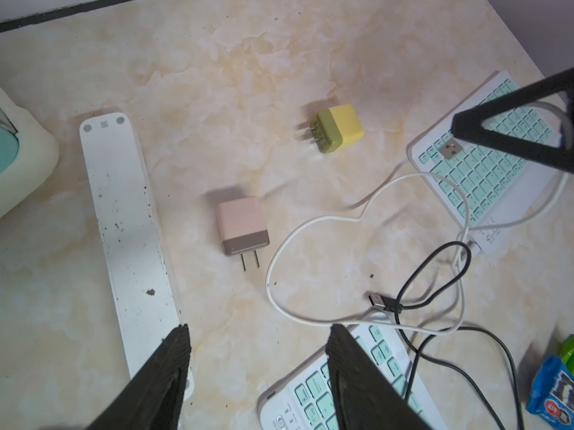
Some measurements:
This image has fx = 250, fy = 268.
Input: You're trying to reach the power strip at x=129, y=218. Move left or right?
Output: left
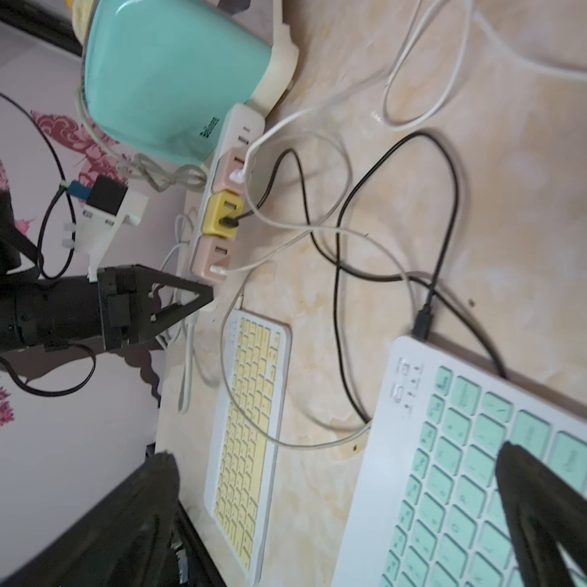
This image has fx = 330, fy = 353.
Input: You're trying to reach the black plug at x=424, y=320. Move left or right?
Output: right
